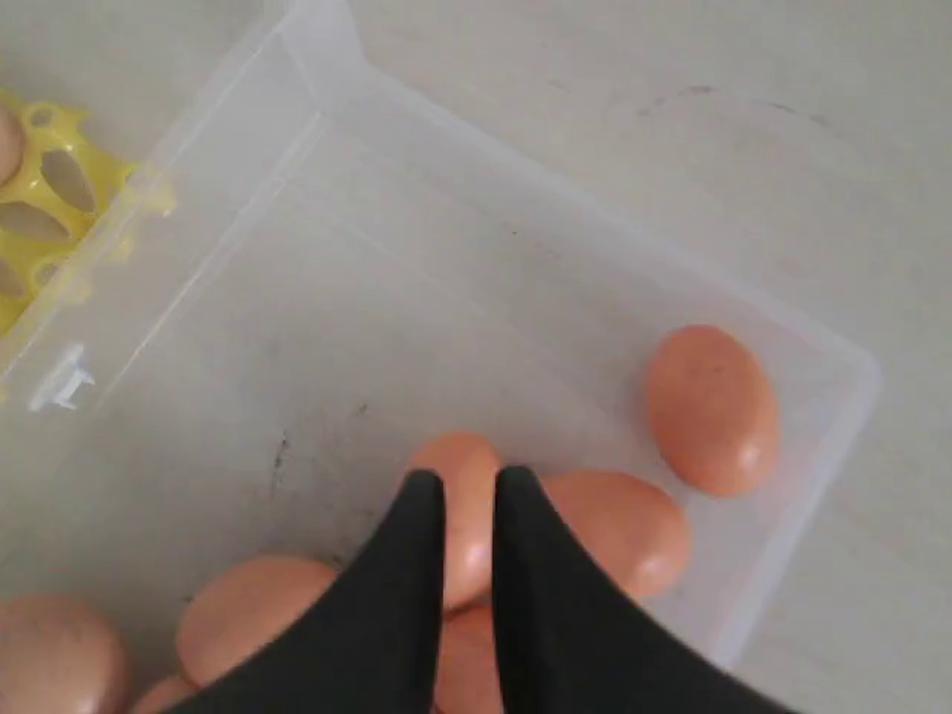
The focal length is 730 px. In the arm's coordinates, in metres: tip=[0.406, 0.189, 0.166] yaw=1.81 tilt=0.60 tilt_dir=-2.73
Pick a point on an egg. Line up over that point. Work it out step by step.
Egg: at (466, 454)
Where the gripper would land: (513, 508)
Gap right in the picture ≈ -0.015 m
Gap up in the picture ≈ 0.018 m
Picture right, in the arm's axes = (cos(yaw), sin(yaw)) = (cos(1.81), sin(1.81)) = (-0.237, 0.972)
Picture up, in the arm's axes = (-sin(yaw), cos(yaw)) = (-0.972, -0.237)
Move = gap right × picture right + gap up × picture up = -0.015 × (-0.237, 0.972) + 0.018 × (-0.972, -0.237) = (-0.014, -0.019) m
Goal = tip + move = (0.406, 0.189) + (-0.014, -0.019) = (0.392, 0.170) m
Length of the move = √((-0.014)² + (-0.019)²) = 0.024 m
Lined up to begin with (within 0.02 m)? 0.024 ≥ 0.02, so no
